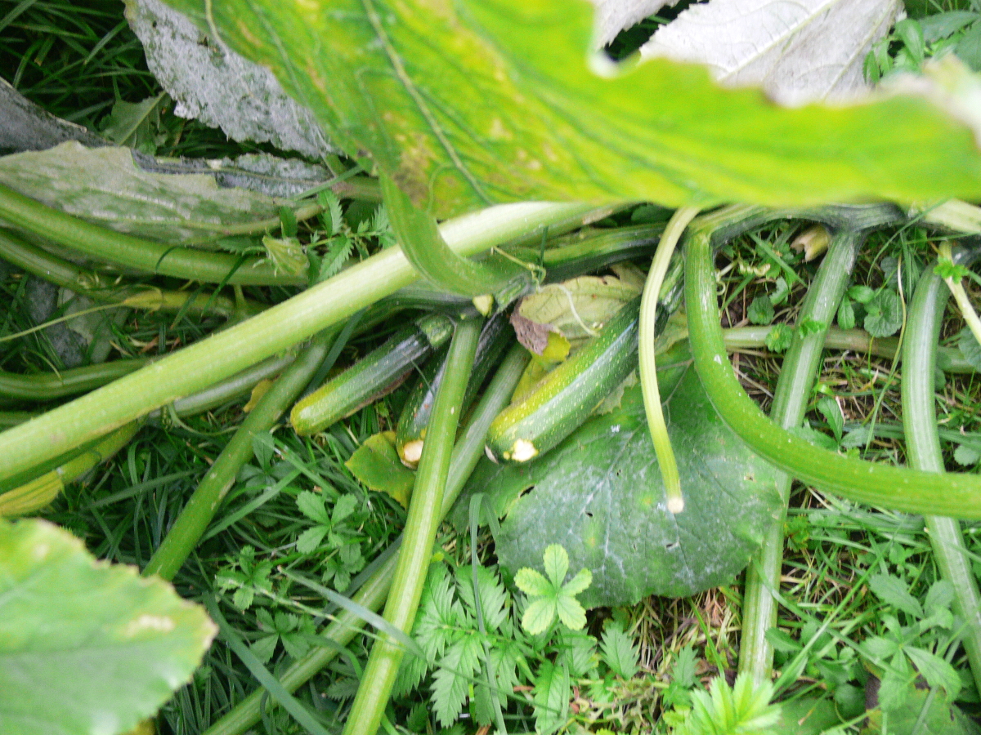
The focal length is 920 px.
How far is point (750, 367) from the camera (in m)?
0.747
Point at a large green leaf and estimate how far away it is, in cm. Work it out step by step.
Position in the image: (632, 501)
Opposite edges: (452, 518), (776, 492)
Apparent size = sqrt((776 - 452)^2 + (518 - 492)^2) = 325 px
Real size ≈ 24.1 cm
Distance = focal length * real size / apparent size = 920 * 24.1 / 325 = 68.2 cm
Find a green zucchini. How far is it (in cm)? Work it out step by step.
Position in the image: (567, 392)
Opposite edges: (494, 461), (639, 308)
Apparent size = sqrt((639 - 494)^2 + (461 - 308)^2) = 211 px
Real size ≈ 15.3 cm
Distance = focal length * real size / apparent size = 920 * 15.3 / 211 = 66.7 cm
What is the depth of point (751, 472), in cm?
66.3
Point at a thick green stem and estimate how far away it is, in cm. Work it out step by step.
Position in the image: (790, 420)
Opposite edges: (746, 670), (840, 231)
Apparent size = sqrt((840 - 746)^2 + (670 - 231)^2) = 449 px
Real size ≈ 33.8 cm
Distance = focal length * real size / apparent size = 920 * 33.8 / 449 = 69.3 cm
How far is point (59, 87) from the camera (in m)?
0.790
